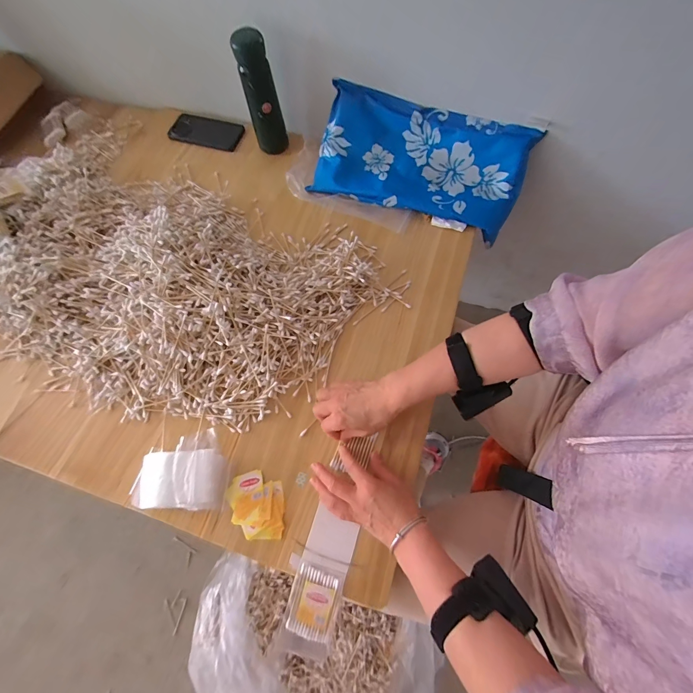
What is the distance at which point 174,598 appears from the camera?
2.604 ft

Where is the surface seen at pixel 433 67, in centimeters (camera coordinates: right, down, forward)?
(11.2, -35.8, 42.1)

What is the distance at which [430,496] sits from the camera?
842mm

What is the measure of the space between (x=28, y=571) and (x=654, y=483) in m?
1.308

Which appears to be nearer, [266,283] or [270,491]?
[270,491]

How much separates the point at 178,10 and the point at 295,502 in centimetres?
81.2

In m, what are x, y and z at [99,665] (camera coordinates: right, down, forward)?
(-0.595, 0.769, 0.793)

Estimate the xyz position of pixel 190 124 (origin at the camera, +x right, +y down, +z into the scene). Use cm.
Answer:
(-32.0, -45.5, 67.1)

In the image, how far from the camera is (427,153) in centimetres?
55.0

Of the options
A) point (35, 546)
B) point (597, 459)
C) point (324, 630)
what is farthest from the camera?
point (35, 546)

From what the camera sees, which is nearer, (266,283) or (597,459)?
(597,459)

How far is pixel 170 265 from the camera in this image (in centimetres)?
49.7

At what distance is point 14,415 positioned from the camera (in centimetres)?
48.7

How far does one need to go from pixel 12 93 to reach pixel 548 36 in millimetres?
979

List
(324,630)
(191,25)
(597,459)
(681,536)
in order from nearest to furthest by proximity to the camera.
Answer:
(681,536) < (597,459) < (324,630) < (191,25)

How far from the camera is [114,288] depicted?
52.0 cm

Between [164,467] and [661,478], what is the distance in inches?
19.48

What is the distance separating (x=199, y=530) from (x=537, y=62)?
681mm

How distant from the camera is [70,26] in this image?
0.651m

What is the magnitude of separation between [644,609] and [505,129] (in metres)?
0.572

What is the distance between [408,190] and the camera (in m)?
0.559

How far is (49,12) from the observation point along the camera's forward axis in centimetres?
64.0

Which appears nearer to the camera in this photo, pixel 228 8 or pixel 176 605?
pixel 228 8
